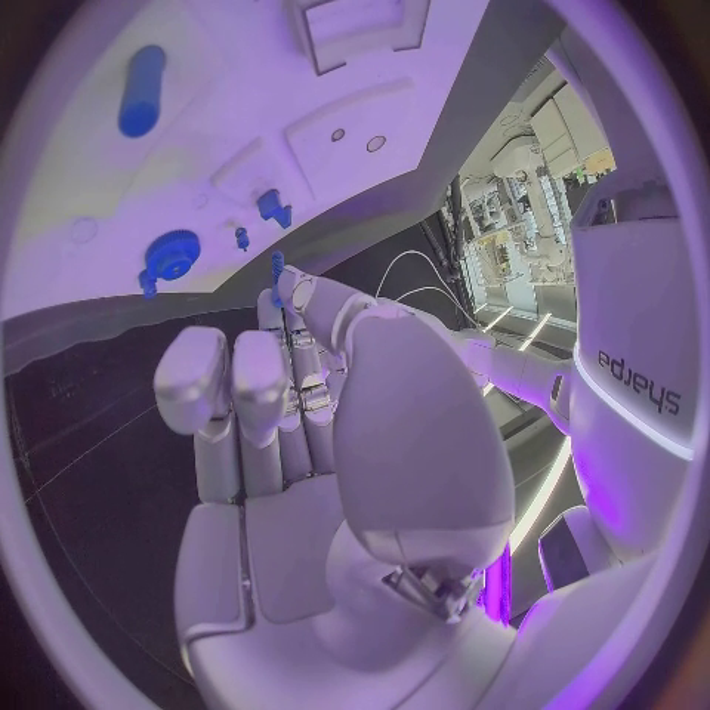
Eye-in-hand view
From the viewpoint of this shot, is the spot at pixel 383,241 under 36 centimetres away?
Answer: no
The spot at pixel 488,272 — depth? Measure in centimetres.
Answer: 261.9 centimetres
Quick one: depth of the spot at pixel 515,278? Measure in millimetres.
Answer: 2967 millimetres
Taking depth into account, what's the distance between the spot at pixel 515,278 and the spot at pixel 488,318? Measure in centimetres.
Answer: 87.5 centimetres
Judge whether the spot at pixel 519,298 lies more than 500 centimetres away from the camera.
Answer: no
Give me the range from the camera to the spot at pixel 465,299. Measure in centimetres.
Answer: 65.4 centimetres
